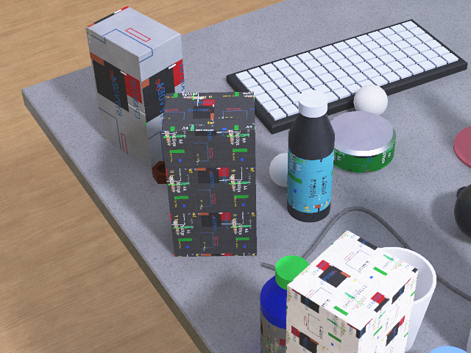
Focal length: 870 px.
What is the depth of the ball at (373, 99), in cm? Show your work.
True span ≈ 4.1 cm
Endpoints: (354, 95), (387, 102)
Span in pixels = √((387 − 354)² + (102 − 95)²) = 34 px
Distance = focal length × true span / span in pixels = 870 × 4.1 / 34 = 104.9 cm
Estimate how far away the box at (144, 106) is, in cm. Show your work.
True span ≈ 18.8 cm
Endpoints: (129, 6), (154, 164)
Span in pixels = √((154 − 129)² + (164 − 6)²) = 160 px
Distance = focal length × true span / span in pixels = 870 × 18.8 / 160 = 102.2 cm
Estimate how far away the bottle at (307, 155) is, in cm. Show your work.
True span ≈ 4.7 cm
Endpoints: (288, 155), (333, 157)
Span in pixels = √((333 − 288)² + (157 − 155)²) = 45 px
Distance = focal length × true span / span in pixels = 870 × 4.7 / 45 = 90.9 cm
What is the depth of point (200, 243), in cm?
92.4
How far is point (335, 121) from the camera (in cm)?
105.3
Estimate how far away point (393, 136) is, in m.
1.030
